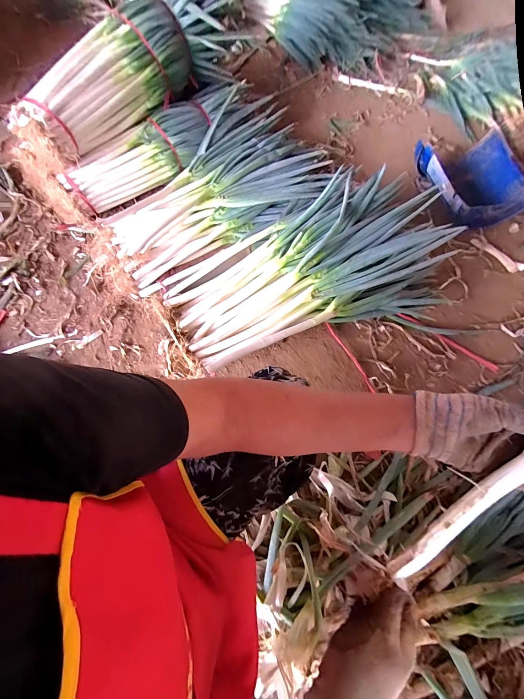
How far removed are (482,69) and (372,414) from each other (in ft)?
7.895

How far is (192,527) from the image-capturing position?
0.396 metres

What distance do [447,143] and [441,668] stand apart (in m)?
1.953

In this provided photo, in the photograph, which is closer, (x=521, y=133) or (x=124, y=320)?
(x=124, y=320)

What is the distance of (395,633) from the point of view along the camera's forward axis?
0.988 feet

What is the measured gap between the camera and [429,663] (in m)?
0.606

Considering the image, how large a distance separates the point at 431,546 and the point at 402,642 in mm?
98

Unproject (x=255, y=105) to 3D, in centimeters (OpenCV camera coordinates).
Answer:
(-3.1, -107.8, 123.8)

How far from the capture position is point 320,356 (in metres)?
0.917

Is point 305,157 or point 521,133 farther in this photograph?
point 521,133

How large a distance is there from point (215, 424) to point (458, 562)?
0.701m

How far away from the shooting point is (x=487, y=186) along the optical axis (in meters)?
1.183

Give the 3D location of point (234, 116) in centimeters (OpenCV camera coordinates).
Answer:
(-11.9, -99.3, 118.9)

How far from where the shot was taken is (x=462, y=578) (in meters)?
0.632

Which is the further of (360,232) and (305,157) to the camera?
(305,157)

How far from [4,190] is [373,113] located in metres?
1.844

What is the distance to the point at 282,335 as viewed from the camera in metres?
0.713

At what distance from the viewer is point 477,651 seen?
622 millimetres

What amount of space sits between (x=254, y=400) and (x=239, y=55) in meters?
2.251

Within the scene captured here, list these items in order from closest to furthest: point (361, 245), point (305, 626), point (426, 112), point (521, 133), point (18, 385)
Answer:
point (18, 385), point (305, 626), point (361, 245), point (521, 133), point (426, 112)

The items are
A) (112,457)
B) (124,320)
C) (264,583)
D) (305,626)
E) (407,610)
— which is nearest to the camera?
(112,457)

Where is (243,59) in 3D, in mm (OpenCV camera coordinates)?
(-119, -1792, 1721)

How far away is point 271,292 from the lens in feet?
2.692
